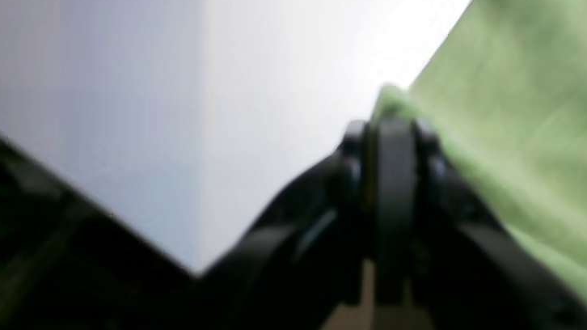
Q1. So how far is pixel (234,220) from pixel (258,179)?
1. 43mm
2. 144mm
3. 24mm
4. 79mm
A1. 3.

Q2. For the log: distance between pixel (457,23) and pixel (480,179)?
1. 134mm
2. 92mm
A2. 2.

Q3. At what distance from the camera does pixel (449,82) appear?
1. 112mm
2. 53mm
3. 25mm
4. 235mm
A3. 4.

Q4. What's the distance to pixel (480,179) from the camera position?
1. 146mm
2. 217mm
A4. 2.

Q5. Is pixel (234,220) nearer than 100mm to the camera or not?
1. No
2. Yes
A5. 1.

Q6. Between pixel (340,90) and pixel (449,82), how far is it?
1. 109mm
2. 61mm
A6. 2.

Q7. How far into the scene is pixel (457,23), counting from the camera?
1. 111mm
2. 242mm
A7. 2.

